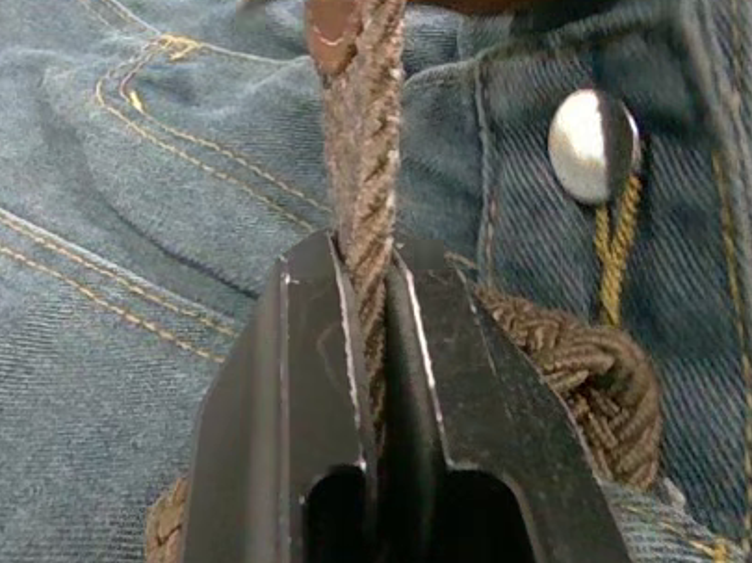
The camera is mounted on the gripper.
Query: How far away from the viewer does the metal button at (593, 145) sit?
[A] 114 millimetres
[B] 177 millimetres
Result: A
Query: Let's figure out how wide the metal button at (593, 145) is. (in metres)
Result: 0.016 metres
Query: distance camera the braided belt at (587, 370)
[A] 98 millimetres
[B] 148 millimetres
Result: A
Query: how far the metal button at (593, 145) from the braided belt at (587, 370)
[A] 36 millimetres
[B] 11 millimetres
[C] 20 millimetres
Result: A
